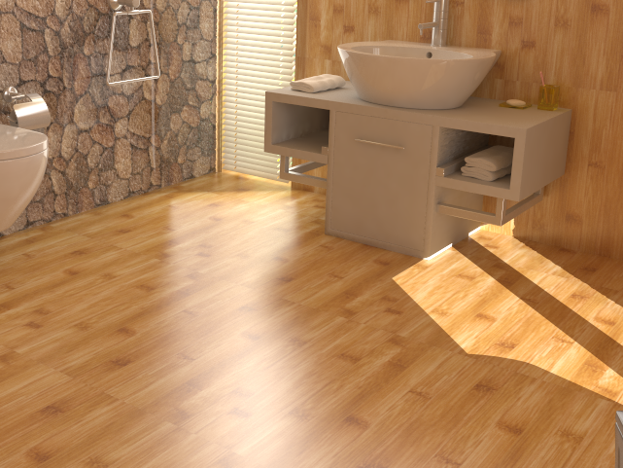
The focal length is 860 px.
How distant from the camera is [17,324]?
2.70 metres

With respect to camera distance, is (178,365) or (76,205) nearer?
(178,365)

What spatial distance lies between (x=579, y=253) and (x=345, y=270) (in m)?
1.00

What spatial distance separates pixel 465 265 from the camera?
3.39 meters

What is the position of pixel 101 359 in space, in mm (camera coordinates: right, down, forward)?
(-615, 367, 2511)

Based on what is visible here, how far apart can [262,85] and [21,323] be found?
200cm

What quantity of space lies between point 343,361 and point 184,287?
0.74 metres

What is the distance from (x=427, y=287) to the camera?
3.15 meters

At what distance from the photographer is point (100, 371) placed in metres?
2.45

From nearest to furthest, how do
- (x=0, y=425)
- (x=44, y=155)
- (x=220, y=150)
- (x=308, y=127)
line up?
1. (x=0, y=425)
2. (x=44, y=155)
3. (x=308, y=127)
4. (x=220, y=150)

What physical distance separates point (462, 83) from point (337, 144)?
1.82 feet

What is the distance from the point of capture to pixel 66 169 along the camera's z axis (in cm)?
364

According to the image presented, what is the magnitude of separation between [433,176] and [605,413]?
3.93ft

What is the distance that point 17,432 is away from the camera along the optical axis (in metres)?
2.13

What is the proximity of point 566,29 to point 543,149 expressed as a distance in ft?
1.67

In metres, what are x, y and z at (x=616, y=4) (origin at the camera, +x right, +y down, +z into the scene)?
(1.14, -0.86, 3.27)

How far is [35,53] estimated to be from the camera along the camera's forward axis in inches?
132

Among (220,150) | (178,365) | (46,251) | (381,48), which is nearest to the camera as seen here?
(178,365)

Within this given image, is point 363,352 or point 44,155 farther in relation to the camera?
point 44,155

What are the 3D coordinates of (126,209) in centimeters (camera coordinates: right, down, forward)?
(-84, -11, 387)

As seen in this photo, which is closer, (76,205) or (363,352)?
(363,352)

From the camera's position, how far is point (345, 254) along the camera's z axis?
135 inches

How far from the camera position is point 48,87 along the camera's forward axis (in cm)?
345
